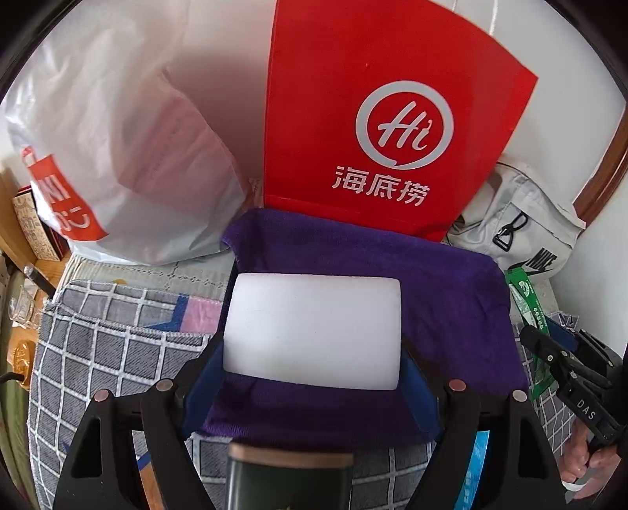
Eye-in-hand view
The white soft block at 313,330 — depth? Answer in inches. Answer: 3.8 in
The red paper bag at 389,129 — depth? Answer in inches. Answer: 6.4 in
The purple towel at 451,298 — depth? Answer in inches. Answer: 10.5 in
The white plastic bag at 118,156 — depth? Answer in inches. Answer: 3.7 in
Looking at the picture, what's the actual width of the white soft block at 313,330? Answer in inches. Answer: 1.9 in
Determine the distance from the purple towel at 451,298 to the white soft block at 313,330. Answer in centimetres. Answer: 24.5 cm
